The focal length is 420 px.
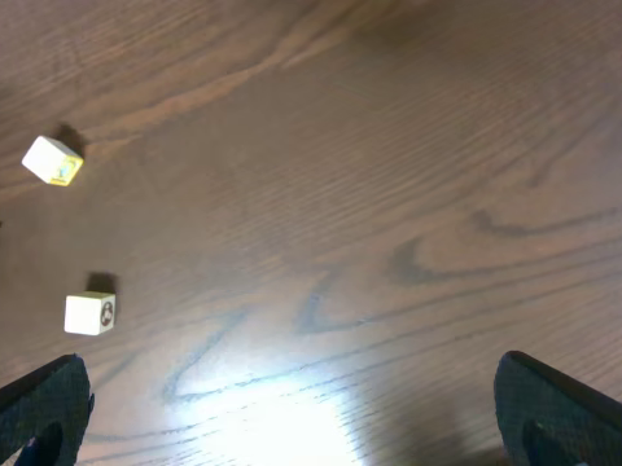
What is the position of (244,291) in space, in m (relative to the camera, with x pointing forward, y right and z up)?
(0.366, -0.059, -0.052)

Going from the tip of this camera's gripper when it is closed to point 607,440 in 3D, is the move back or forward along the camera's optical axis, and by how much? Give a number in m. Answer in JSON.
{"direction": "back", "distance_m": 0.029}

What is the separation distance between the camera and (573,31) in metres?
0.354

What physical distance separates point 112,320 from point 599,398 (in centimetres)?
37.4

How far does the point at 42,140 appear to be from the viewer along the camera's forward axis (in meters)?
0.343

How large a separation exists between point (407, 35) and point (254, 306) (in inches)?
10.48

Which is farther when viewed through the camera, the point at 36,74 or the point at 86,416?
the point at 36,74

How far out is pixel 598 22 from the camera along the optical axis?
0.353 meters

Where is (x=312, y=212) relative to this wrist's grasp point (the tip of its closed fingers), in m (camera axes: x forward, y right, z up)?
(0.269, 0.007, 0.052)

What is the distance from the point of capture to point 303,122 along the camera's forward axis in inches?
14.32

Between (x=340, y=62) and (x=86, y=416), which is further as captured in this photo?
(x=340, y=62)

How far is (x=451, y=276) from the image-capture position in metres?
0.359

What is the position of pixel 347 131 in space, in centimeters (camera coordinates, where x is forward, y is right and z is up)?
(36.2, 3.1, 8.7)

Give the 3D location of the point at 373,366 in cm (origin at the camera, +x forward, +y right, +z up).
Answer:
(36.2, 5.3, -11.4)

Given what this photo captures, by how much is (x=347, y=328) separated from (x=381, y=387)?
58 millimetres

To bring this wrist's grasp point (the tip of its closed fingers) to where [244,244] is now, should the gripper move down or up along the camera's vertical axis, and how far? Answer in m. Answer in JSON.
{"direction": "up", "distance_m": 0.025}

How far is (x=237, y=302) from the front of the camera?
0.367 m

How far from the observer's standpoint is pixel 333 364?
36.3cm

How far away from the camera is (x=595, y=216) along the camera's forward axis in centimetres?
35.3

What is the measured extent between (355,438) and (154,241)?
0.245 metres

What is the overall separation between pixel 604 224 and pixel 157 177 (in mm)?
378

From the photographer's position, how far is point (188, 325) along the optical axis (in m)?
0.369

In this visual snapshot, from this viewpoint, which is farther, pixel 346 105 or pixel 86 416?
pixel 346 105

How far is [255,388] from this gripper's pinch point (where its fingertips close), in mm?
293

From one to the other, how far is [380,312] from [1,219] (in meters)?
0.359
